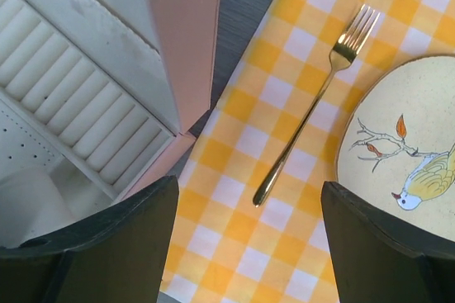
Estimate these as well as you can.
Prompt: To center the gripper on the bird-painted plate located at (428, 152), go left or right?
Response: Hmm, right.

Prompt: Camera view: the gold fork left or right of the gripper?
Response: That's right.

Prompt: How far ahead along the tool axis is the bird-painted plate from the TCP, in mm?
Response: 112 mm forward.

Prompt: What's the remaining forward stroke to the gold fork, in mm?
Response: Looks like 191 mm.

